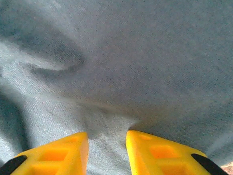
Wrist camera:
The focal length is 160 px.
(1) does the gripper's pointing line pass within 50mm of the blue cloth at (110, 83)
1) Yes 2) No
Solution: 1
